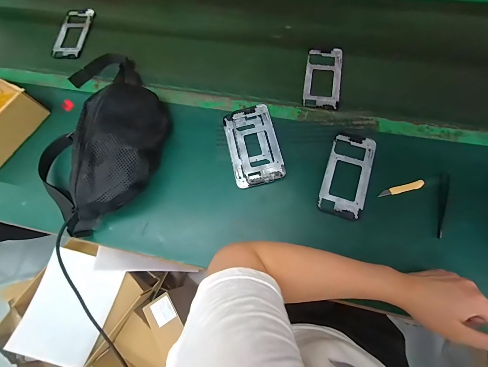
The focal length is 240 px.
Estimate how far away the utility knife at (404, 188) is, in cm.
41.1
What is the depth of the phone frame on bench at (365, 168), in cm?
42.5
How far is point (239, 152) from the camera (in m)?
0.444
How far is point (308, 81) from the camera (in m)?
0.499
